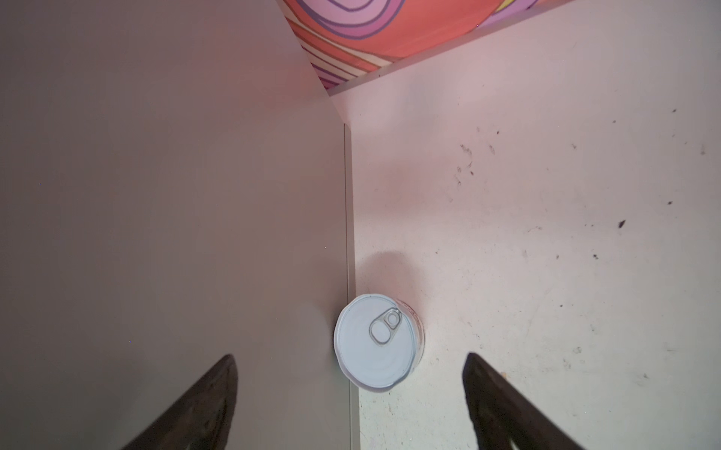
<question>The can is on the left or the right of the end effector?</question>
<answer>Right</answer>
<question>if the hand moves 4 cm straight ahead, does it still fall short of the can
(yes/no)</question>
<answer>Yes</answer>
